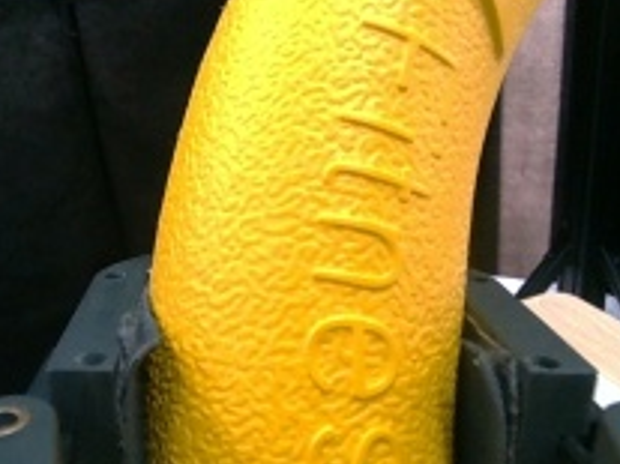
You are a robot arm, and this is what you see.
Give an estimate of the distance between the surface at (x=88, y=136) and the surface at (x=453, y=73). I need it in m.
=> Straight line: 1.212 m.
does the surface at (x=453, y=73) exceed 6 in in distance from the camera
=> No
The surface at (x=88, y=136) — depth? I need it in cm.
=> Maybe 120.1 cm.
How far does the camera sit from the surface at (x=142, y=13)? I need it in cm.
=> Roughly 117.3 cm from the viewpoint.
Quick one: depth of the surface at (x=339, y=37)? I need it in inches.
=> It's about 3.0 in away.
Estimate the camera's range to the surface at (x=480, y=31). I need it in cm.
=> The surface at (x=480, y=31) sits about 8.4 cm away.
